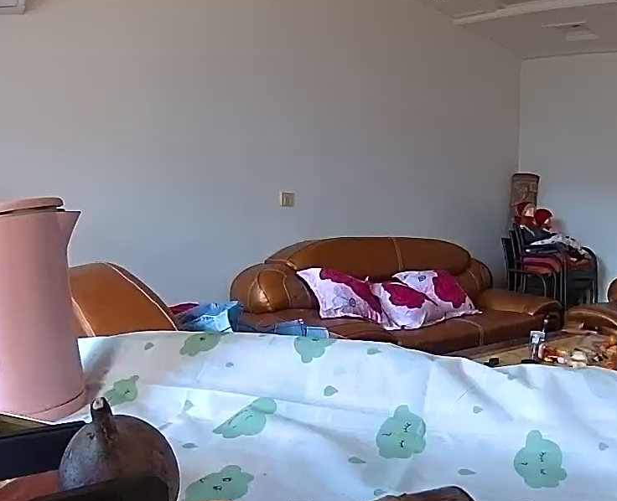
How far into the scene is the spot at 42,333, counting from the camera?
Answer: 48.1 centimeters
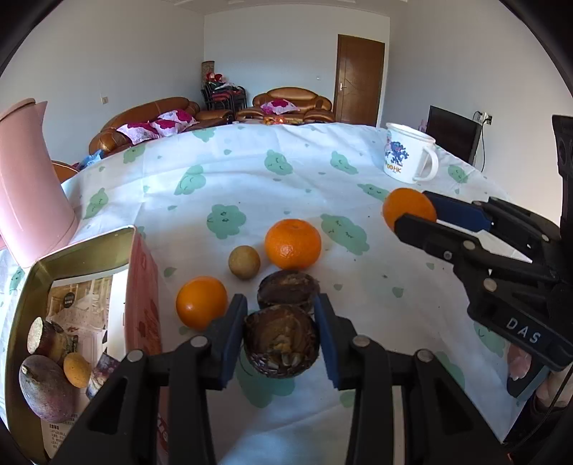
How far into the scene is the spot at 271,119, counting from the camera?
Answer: 196.1 centimeters
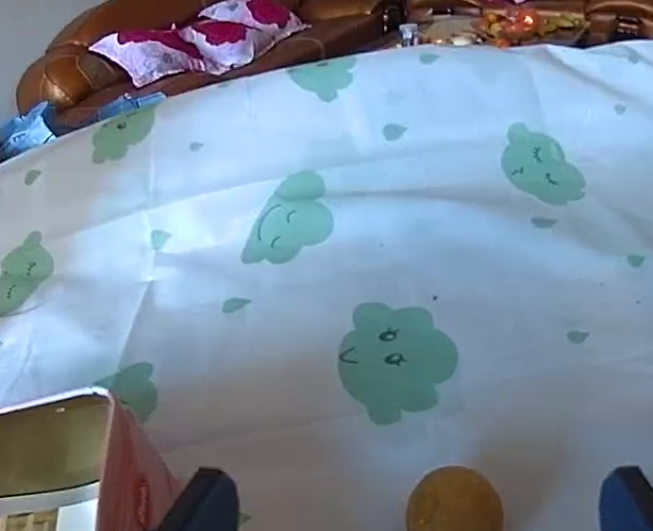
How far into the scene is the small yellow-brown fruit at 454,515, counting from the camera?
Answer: 13.2 centimeters
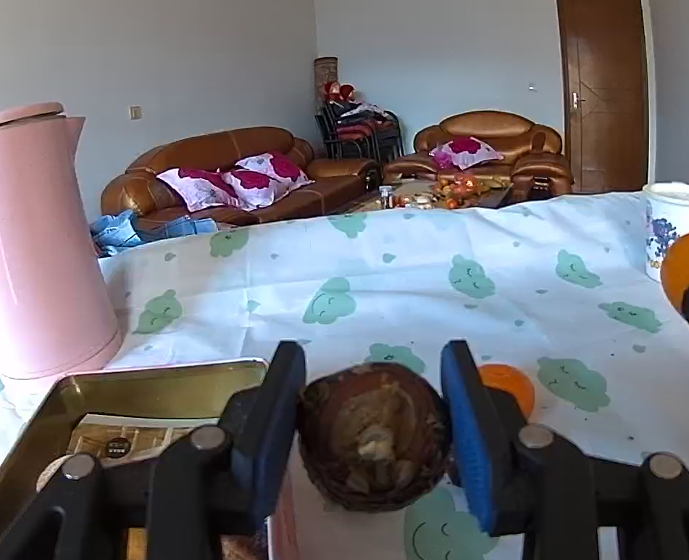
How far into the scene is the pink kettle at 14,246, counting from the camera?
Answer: 28.2 centimeters
